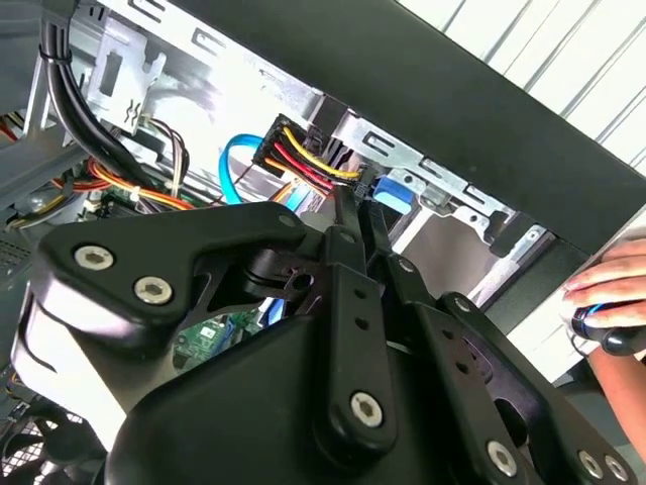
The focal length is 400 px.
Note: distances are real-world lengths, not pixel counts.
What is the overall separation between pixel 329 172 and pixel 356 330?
4.44 inches

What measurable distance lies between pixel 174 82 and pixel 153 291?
0.911ft

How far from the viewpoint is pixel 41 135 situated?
0.729 ft

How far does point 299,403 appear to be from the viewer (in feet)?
0.22

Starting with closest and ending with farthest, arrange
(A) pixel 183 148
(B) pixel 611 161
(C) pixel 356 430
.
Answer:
1. (C) pixel 356 430
2. (B) pixel 611 161
3. (A) pixel 183 148

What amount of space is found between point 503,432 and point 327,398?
0.03 m

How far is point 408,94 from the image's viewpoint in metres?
0.14

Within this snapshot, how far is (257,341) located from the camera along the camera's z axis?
0.250ft

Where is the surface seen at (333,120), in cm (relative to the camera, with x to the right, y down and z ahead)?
(0.4, -4.4, 14.7)

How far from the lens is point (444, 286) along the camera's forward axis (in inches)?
9.99

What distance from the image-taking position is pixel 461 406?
0.07 metres

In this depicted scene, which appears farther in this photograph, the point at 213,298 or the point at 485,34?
the point at 485,34

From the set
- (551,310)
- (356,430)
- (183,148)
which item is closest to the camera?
(356,430)

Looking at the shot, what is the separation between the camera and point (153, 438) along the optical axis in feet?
0.17

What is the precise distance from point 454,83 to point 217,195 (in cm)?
25.0

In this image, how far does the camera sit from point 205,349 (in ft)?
1.38

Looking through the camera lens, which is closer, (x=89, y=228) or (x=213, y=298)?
(x=89, y=228)

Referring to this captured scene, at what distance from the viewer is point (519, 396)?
0.10 metres

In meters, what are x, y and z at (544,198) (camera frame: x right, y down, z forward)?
(0.087, -0.016, 0.156)

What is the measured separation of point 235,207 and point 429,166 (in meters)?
0.08

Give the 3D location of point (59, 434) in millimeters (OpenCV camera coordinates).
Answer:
(-234, 173, 351)

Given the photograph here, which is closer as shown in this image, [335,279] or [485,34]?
[335,279]

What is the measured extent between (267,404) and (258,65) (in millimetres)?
114
